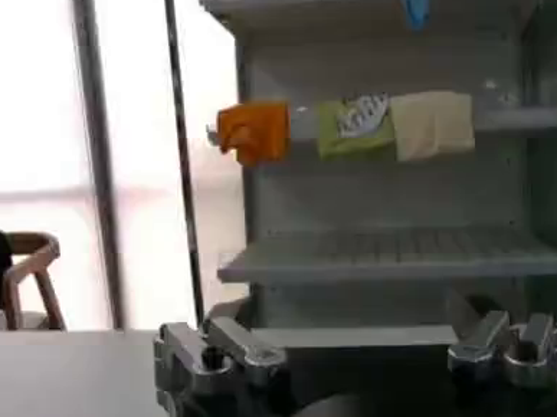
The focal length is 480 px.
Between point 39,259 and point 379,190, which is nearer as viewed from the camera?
point 379,190

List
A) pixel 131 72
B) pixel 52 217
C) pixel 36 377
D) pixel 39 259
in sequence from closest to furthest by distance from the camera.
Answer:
pixel 36 377 < pixel 39 259 < pixel 131 72 < pixel 52 217

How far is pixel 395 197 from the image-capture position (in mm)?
1518

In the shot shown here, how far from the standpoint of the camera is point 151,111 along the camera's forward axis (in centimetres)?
194.6

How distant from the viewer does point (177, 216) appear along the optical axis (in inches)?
77.85

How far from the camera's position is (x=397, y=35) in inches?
57.28

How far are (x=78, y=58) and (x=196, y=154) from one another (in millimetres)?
616

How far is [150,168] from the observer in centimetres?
198.3

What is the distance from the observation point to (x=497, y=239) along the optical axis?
51.40 inches

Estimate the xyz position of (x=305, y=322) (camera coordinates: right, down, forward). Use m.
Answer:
(0.098, 0.390, 1.636)

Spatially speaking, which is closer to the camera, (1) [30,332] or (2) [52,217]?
(1) [30,332]

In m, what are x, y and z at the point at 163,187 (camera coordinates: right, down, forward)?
(-0.450, -0.084, 1.977)

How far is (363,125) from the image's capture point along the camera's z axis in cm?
115.1

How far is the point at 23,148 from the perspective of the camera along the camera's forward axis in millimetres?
2138

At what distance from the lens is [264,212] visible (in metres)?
1.633

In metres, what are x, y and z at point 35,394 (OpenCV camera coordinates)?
(-0.277, 0.214, 0.588)

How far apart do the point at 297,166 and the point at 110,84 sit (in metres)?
0.900

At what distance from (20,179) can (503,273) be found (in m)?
1.961

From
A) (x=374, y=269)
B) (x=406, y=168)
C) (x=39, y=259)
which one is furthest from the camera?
(x=39, y=259)

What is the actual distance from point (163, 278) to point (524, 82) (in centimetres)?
154.6

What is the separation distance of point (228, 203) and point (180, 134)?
73.7cm

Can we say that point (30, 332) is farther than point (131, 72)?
No

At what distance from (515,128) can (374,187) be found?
52.3 centimetres
